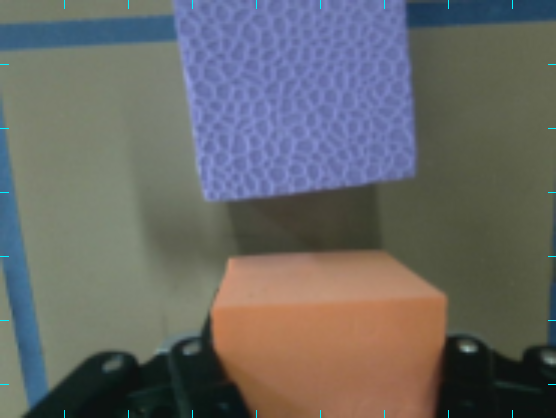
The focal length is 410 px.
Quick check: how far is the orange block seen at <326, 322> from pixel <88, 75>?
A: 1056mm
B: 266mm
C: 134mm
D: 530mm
C
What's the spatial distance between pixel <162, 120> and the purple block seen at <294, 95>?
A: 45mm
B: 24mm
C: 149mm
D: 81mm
D
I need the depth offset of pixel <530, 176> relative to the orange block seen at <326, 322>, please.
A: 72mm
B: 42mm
A
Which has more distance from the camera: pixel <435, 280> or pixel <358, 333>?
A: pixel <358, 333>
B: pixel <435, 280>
B
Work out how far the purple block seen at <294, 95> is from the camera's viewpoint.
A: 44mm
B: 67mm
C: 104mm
C
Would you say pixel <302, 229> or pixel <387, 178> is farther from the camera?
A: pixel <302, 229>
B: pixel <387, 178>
A
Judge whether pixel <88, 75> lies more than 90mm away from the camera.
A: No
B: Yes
B
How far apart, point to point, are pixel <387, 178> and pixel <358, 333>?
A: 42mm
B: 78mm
A
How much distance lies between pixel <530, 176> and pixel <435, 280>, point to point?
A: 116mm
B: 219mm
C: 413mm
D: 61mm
D
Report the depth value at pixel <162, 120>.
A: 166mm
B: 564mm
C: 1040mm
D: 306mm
A
